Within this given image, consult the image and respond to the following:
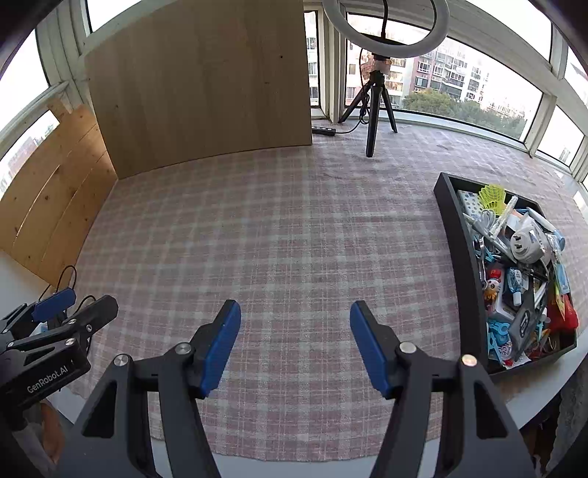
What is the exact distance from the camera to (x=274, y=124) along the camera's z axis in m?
0.431

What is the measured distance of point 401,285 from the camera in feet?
0.923

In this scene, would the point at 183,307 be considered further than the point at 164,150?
No

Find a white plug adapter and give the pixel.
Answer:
(527, 241)

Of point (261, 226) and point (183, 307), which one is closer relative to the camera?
point (183, 307)

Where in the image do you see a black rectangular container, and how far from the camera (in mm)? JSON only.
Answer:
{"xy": [458, 257], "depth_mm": 274}

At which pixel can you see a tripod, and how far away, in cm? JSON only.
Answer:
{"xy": [375, 92], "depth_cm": 36.6}

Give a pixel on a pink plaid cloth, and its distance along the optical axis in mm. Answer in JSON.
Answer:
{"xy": [276, 239], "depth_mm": 336}

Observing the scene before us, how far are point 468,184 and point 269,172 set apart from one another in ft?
1.289

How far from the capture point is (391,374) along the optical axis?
0.064 m

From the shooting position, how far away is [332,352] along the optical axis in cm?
24.4

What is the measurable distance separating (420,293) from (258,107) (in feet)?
1.473

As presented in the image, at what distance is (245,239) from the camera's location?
1.118ft

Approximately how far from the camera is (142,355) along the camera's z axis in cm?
24.4

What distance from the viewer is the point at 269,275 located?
0.304 meters

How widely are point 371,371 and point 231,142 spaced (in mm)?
504

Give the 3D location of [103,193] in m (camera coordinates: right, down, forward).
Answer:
(-0.523, -0.143, 0.445)

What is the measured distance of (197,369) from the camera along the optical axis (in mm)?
65

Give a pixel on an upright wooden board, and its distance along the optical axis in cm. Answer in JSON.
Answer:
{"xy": [202, 81], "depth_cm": 34.8}

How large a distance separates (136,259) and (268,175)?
296mm

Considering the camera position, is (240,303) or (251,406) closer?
(251,406)

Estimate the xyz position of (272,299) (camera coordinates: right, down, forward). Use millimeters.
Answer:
(-29, 70, 286)
